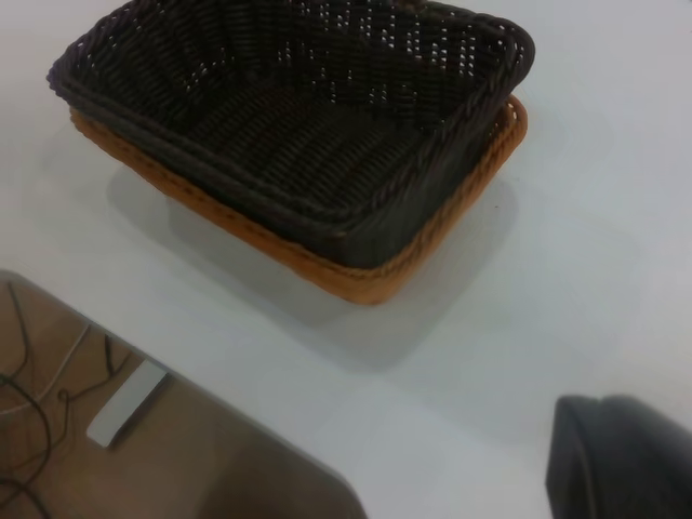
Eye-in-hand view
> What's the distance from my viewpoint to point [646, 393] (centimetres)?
47.1
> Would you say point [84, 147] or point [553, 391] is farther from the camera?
point [84, 147]
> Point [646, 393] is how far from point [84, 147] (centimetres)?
52.0
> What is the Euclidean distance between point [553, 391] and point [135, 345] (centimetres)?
31.6
